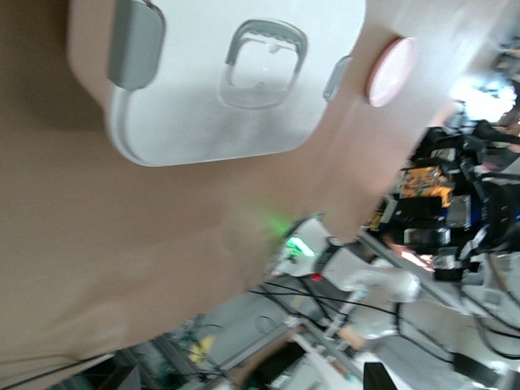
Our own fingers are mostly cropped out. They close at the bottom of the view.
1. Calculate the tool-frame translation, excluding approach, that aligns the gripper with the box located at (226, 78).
40 millimetres to the left / 190 millimetres up
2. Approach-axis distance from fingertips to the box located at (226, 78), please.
222 millimetres
